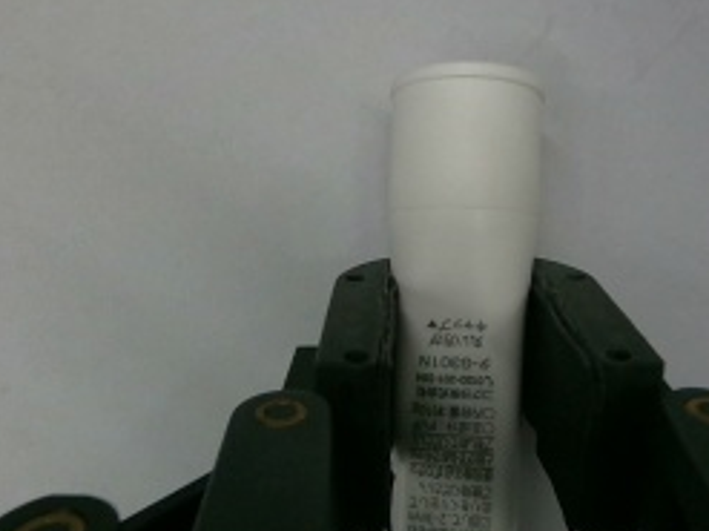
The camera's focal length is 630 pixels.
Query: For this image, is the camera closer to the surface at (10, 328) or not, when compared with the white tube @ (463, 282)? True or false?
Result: false
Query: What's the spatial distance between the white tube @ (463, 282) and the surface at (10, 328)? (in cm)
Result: 9.3 centimeters
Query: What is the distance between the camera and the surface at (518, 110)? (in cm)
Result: 7.9 centimeters
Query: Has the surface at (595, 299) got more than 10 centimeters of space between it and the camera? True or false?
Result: false
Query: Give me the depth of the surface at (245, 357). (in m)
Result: 0.117 meters
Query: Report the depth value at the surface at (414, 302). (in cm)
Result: 8.2 centimeters
